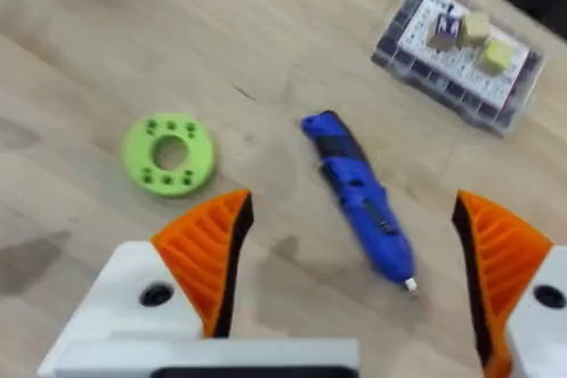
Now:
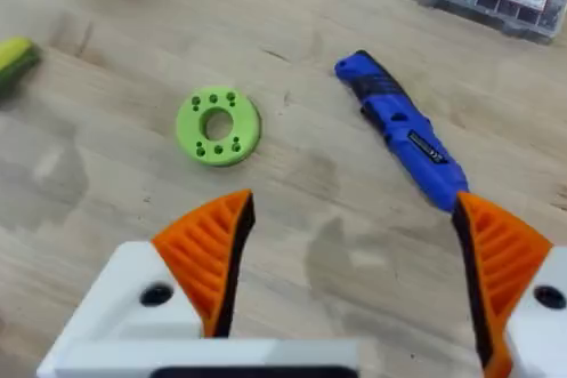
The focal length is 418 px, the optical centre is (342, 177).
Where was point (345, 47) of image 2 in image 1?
[315, 101]
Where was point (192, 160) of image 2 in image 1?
[136, 186]
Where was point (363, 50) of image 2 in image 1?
[333, 111]
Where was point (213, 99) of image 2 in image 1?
[171, 127]
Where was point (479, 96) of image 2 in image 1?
[434, 174]
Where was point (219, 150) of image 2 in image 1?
[168, 180]
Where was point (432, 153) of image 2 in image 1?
[384, 223]
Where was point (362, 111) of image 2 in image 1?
[322, 169]
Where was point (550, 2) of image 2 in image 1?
[508, 103]
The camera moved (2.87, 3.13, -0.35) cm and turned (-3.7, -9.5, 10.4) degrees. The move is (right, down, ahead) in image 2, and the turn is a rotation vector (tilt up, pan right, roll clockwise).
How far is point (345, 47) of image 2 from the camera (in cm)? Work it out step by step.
Match in image 1: (315, 101)
Lens distortion: small
With the camera's turn undone = (315, 101) rotated by (3.7, 9.5, -10.4) degrees = (368, 73)
Parallax in y = 73 - 47 = 26 px
Pixels from centre = 73 - 177 = -104 px
Depth = (focal length · move down - pixels from centre · move ahead) / parallax = (418 · 3.13 - (-104) · (-0.35)) / 26 = (1308.34 - 36.4) / 26 = 1271.94 / 26 = 48.9 cm
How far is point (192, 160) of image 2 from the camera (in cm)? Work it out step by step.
Match in image 1: (136, 186)
Lens distortion: small
With the camera's turn undone = (136, 186) rotated by (3.7, 9.5, -10.4) degrees = (219, 188)
Parallax in y = 188 - 160 = 28 px
Pixels from centre = 188 - 177 = 11 px
Depth = (focal length · move down - pixels from centre · move ahead) / parallax = (418 · 3.13 - 11 · (-0.35)) / 28 = (1308.34 - (-3.85)) / 28 = 1312.19 / 28 = 46.9 cm
